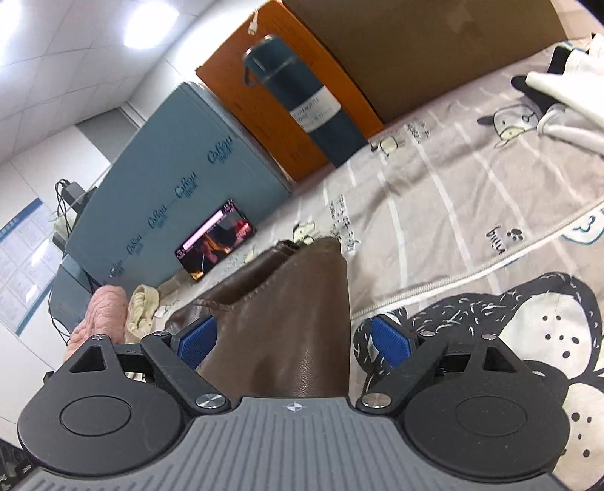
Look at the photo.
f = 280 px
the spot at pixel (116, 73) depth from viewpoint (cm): 254.4
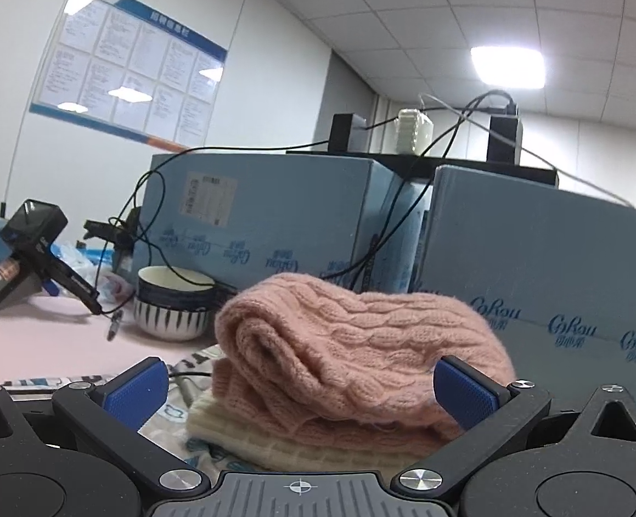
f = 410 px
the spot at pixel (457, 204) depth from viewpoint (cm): 40.0
